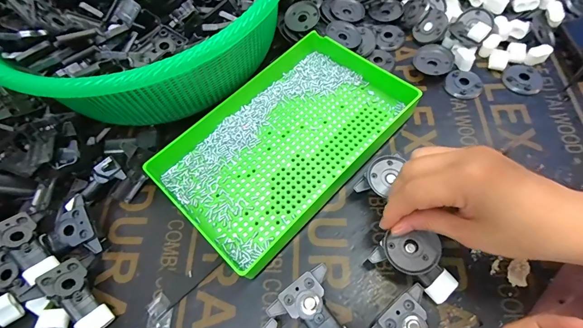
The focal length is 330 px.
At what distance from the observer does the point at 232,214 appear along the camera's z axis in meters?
0.31

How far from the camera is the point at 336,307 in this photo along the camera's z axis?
275 millimetres

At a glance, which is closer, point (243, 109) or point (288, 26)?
point (243, 109)

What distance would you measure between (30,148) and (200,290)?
21.1 centimetres

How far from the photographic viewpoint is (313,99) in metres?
0.37

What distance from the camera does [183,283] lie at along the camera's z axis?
0.29m

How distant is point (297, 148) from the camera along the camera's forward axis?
0.34m

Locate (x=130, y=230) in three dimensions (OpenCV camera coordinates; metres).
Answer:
(-0.160, 0.066, 0.326)

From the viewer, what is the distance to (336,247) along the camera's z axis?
30.1 centimetres

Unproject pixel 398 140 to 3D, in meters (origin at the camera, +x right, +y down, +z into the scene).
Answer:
(0.114, -0.025, 0.351)

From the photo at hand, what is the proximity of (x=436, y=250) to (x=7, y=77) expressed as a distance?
377 millimetres

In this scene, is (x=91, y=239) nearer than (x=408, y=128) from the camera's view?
Yes

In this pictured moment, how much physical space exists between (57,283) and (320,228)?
0.23 meters

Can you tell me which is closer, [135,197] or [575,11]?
[135,197]

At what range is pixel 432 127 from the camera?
35.5 cm

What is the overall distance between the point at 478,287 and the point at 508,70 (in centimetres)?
25.1

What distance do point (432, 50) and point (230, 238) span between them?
1.038 ft

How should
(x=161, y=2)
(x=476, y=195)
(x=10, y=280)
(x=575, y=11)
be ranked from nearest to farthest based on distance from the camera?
(x=476, y=195), (x=10, y=280), (x=161, y=2), (x=575, y=11)

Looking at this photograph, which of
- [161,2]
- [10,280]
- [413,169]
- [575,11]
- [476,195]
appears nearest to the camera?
[476,195]

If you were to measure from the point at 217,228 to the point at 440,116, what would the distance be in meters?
0.26

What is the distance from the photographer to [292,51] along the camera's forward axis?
1.280ft

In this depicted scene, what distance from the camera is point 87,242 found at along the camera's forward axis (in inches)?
11.93

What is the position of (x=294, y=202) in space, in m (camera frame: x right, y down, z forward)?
(0.003, 0.037, 0.312)
